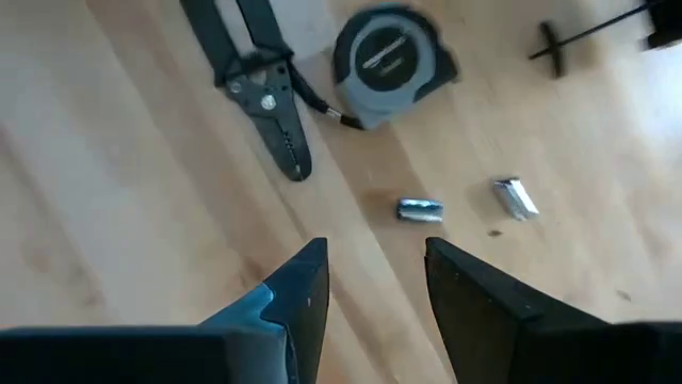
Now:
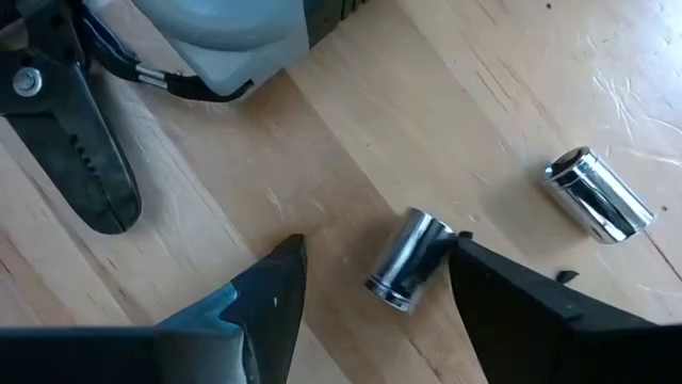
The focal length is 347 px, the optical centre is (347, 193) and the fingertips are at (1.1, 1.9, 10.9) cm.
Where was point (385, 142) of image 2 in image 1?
[429, 160]
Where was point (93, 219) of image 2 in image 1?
[287, 172]
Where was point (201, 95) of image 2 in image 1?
[352, 125]
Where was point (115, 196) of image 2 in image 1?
[301, 164]
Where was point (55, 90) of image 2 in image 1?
[279, 107]
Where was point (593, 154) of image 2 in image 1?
[517, 180]
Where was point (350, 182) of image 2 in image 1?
[409, 176]
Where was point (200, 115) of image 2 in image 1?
[343, 131]
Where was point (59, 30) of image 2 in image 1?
[282, 75]
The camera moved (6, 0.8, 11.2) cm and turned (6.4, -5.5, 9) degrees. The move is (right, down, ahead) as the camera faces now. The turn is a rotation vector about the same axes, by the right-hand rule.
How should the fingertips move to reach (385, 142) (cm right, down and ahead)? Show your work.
Same point in image 1: (429, 160)
Lens distortion: small
With the camera's turn undone = (429, 160) rotated by (-6.4, 5.5, -9) degrees = (461, 183)
Disparity in x = 461 - 385 = 76 px
Pixels from centre = 461 - 347 = 114 px
Depth = (focal length * move right - pixels from centre * move ahead) / disparity = (347 * 6 - 114 * 11.2) / 76 = (2082 - 1276.8) / 76 = 805.2 / 76 = 10.6 cm
Right of the camera = (x - centre x) * depth / focal length = (385 - 347) * 10.6 / 347 = 1.2 cm
Down from the camera = (y - centre y) * depth / focal length = (142 - 193) * 10.6 / 347 = -1.6 cm
Offset = (right, down, depth) - fingertips = (1.2, -1.6, 10.6) - (1.1, 1.9, 10.9) = (0.1, -3.5, -0.3) cm
Would the fingertips close on that exact spot? no
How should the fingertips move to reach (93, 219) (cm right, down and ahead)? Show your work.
Same point in image 1: (287, 172)
Lens distortion: small
With the camera's turn undone = (287, 172) rotated by (-6.4, 5.5, -9) degrees = (321, 218)
Disparity in x = 321 - 93 = 228 px
Pixels from centre = 321 - 347 = -26 px
Depth = (focal length * move right - pixels from centre * move ahead) / disparity = (347 * 6 - (-26) * 11.2) / 228 = (2082 - (-291.2)) / 228 = 2373.2 / 228 = 10.4 cm
Right of the camera = (x - centre x) * depth / focal length = (93 - 347) * 10.4 / 347 = -7.6 cm
Down from the camera = (y - centre y) * depth / focal length = (219 - 193) * 10.4 / 347 = 0.8 cm
Offset = (right, down, depth) - fingertips = (-7.6, 0.8, 10.4) - (1.1, 1.9, 10.9) = (-8.7, -1.1, -0.5) cm
Would the fingertips close on that exact spot? no
